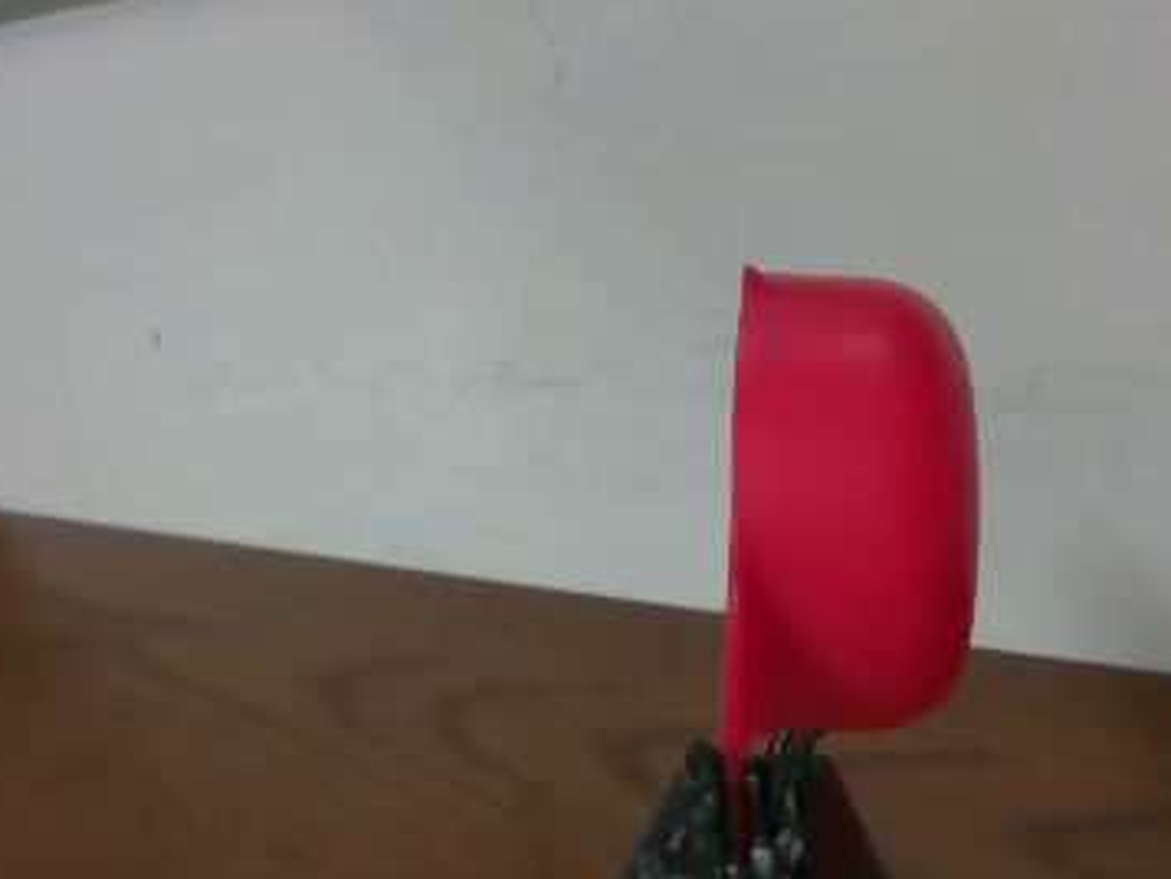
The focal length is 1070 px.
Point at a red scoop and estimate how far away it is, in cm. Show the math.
Pixel: (851, 408)
Edges: (845, 730), (862, 281)
Apparent size = √((862 − 845)² + (730 − 281)²) = 449 px
Physical size ≈ 4.3 cm
Depth = focal length × physical size ÷ apparent size = 1070 × 4.3 ÷ 449 = 10.2 cm
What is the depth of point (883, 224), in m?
0.43
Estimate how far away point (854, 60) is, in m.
0.40
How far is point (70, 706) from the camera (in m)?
0.65
